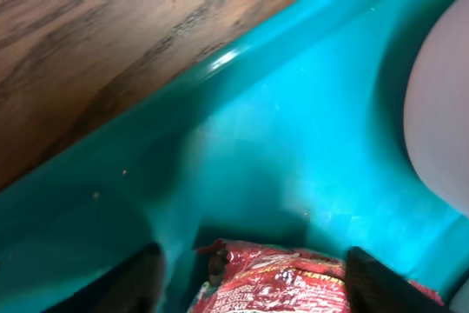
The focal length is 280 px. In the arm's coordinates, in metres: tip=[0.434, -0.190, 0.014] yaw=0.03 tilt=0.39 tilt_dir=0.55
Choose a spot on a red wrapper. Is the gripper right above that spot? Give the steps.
Red wrapper: pixel (280, 277)
Where the gripper would land: (251, 254)
Error right in the image ≈ 0.008 m
Error up in the image ≈ -0.007 m
Image right, in the arm's axes = (cos(yaw), sin(yaw)) = (cos(0.03), sin(0.03)) = (1.000, 0.030)
Image up, in the arm's axes = (-sin(yaw), cos(yaw)) = (-0.030, 1.000)
Move = error right * image right + error up * image up = 0.008 * (1.000, 0.030) + (-0.007) * (-0.030, 1.000) = (0.008, -0.007) m
Goal = tip + move = (0.434, -0.190) + (0.008, -0.007) = (0.442, -0.197) m
Distance to move = sqrt(0.008^2 + (-0.007)^2) = 0.011 m
Lined up (within 0.02 m)? 0.011 < 0.02, so yes
